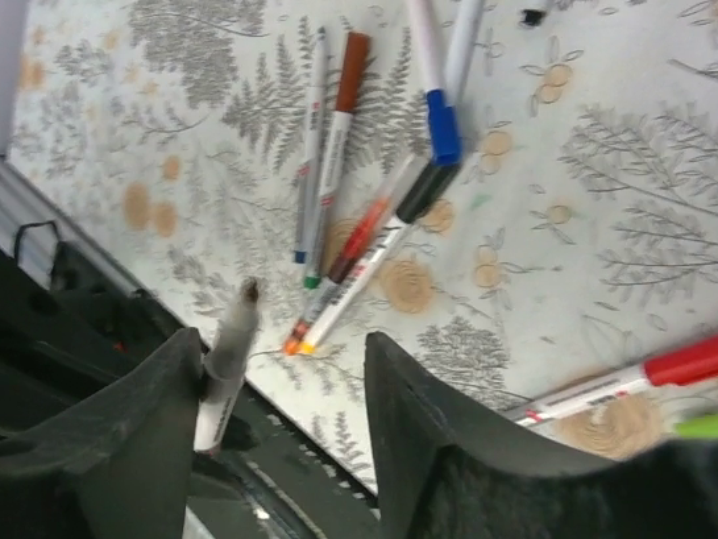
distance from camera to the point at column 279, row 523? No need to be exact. 0.36 m.
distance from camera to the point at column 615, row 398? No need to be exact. 0.24 m.
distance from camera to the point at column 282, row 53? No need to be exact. 0.34 m.
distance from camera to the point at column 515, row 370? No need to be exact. 0.27 m.
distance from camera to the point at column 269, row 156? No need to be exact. 0.35 m.
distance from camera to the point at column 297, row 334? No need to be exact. 0.34 m.
